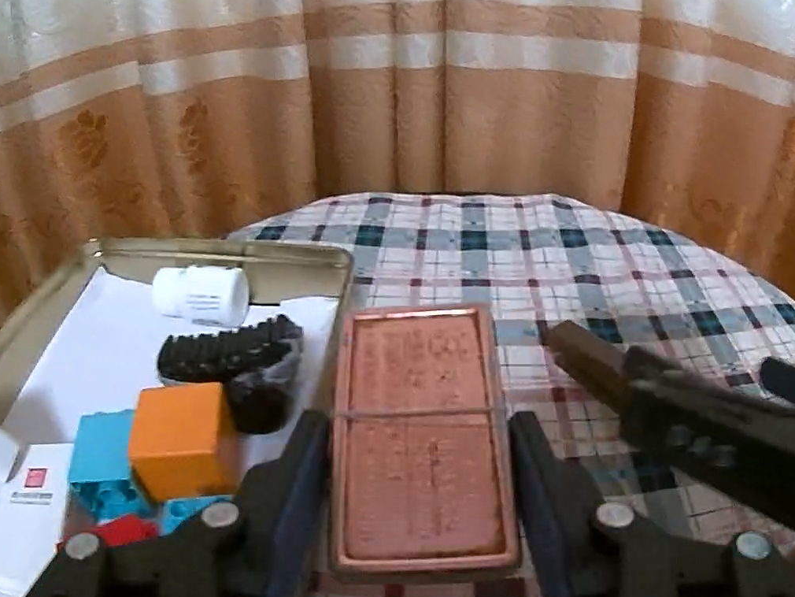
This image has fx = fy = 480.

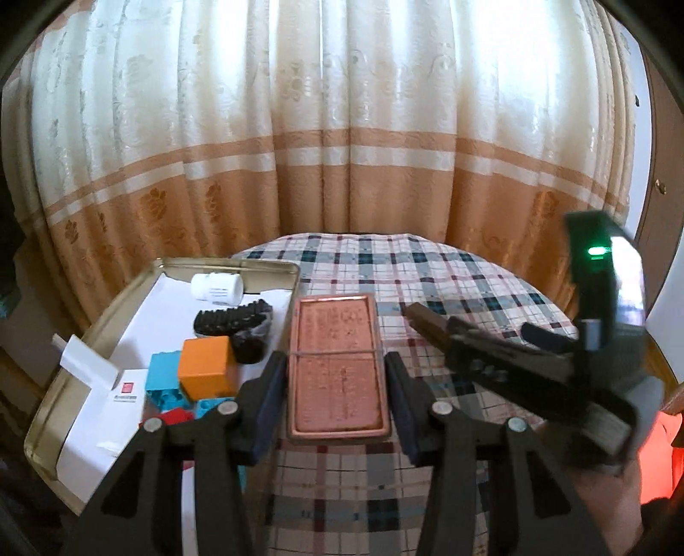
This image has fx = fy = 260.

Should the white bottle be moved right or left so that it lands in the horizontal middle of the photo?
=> Right.
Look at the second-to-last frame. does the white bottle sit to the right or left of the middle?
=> Left.
